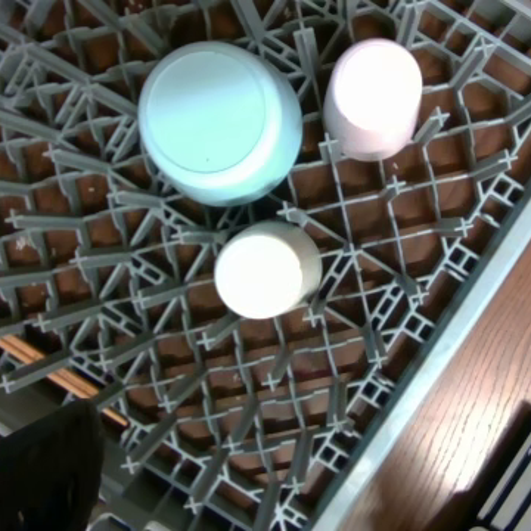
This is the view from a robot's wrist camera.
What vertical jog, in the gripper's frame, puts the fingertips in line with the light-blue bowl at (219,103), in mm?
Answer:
up by 35 millimeters
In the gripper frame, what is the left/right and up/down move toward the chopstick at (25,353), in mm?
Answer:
left by 267 millimeters and down by 172 millimeters
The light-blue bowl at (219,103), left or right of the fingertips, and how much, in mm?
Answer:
left by 76 millimeters
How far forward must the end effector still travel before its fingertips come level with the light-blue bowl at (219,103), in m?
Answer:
0.261 meters
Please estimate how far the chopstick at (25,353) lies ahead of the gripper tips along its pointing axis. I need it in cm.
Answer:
27.0 centimeters
